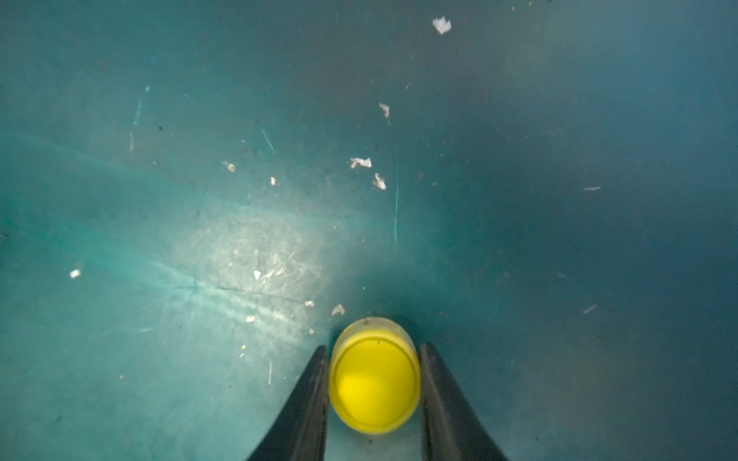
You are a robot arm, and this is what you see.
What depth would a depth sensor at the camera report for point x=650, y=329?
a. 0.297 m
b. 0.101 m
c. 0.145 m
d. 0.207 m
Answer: b
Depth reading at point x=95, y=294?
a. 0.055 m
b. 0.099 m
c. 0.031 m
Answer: b
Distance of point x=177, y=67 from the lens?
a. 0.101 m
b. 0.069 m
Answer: a
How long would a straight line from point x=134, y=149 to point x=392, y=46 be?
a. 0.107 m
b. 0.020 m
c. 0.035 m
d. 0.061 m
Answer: a
